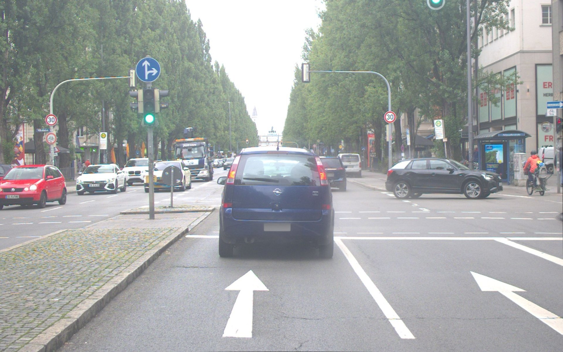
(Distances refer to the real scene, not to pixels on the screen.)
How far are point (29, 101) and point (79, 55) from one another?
17290 mm

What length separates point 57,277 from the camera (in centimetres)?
1129

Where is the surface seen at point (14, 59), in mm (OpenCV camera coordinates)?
(-15614, -6598, 59127)

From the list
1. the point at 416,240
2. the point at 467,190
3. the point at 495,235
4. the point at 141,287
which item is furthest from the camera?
the point at 467,190

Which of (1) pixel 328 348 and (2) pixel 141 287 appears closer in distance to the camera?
(1) pixel 328 348

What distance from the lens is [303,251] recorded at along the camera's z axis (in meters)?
13.8

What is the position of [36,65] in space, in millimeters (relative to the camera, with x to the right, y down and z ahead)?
(-14549, -6359, 60223)

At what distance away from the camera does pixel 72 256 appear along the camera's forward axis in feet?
45.8

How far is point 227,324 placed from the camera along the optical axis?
9.00 m

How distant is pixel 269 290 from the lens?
37.0 ft

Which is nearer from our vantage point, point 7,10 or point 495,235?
point 495,235

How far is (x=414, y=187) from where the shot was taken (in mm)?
36615

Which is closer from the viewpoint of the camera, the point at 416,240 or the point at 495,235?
the point at 416,240

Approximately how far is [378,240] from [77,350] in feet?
35.7

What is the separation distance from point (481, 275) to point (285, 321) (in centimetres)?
442

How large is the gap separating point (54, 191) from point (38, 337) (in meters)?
26.3

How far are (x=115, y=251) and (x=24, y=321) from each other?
20.1 feet

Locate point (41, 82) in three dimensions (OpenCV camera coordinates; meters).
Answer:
(-14.04, -5.25, 59.16)

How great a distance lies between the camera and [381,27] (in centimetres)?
6133

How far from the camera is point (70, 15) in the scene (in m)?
61.5

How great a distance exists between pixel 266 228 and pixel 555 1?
61232 mm

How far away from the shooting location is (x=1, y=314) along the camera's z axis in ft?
29.0

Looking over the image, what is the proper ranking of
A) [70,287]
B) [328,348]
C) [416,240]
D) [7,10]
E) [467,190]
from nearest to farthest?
1. [328,348]
2. [70,287]
3. [416,240]
4. [467,190]
5. [7,10]
